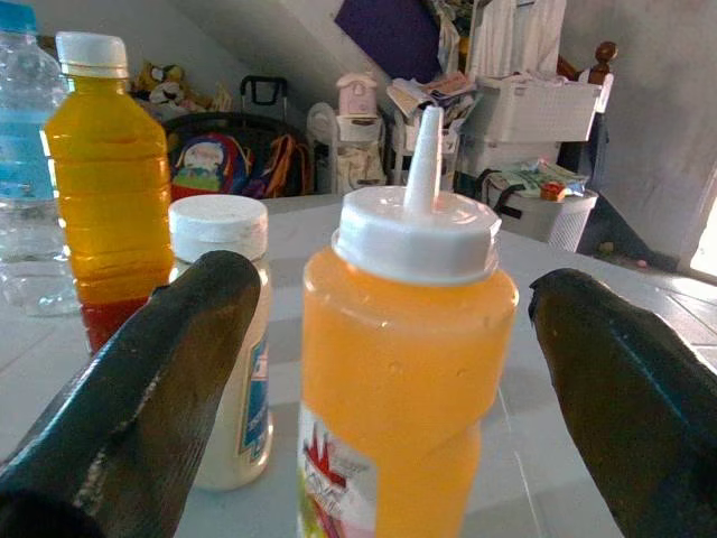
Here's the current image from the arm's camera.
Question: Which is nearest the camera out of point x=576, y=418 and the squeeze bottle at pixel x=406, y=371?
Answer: point x=576, y=418

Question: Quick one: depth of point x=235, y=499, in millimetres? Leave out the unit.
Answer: 221

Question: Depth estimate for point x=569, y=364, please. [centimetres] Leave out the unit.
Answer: 8.7

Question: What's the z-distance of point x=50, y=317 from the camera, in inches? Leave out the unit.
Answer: 14.1

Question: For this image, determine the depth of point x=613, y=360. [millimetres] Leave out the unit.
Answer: 72

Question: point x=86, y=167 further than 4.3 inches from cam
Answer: yes

